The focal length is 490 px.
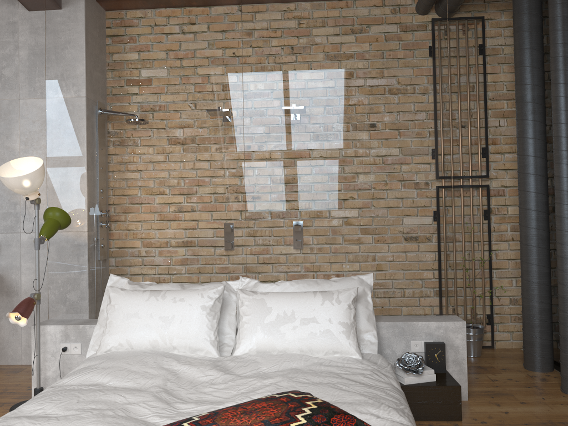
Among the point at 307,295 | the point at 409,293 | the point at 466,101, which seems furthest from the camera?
the point at 466,101

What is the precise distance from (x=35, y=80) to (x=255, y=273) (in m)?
2.57

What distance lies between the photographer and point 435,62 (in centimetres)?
334

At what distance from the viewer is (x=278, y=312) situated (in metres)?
2.80

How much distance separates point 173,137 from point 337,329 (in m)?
1.73

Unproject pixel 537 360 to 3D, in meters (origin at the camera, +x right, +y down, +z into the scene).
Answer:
(1.87, 1.09, 3.63)

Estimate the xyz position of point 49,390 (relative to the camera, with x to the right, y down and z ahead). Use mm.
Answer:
(-1106, 837, 2322)

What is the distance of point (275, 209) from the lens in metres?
3.38

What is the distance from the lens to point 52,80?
3.49 meters

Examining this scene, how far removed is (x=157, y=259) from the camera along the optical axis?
342 centimetres

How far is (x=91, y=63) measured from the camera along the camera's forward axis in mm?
3481

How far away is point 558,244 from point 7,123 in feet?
14.3

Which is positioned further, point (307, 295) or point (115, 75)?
point (115, 75)

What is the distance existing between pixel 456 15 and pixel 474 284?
239 cm

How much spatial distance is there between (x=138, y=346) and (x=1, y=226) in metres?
2.18

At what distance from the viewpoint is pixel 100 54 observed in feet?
11.4

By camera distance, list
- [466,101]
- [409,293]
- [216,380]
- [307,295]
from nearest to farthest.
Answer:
[216,380], [307,295], [409,293], [466,101]

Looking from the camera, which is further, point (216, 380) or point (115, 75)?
point (115, 75)

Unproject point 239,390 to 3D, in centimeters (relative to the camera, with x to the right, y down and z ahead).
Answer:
(-20, 80, 221)

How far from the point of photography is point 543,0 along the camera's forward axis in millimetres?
3840

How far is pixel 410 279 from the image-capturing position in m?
3.32

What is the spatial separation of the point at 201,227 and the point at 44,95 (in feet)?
6.40

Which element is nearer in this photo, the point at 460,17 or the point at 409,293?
the point at 409,293
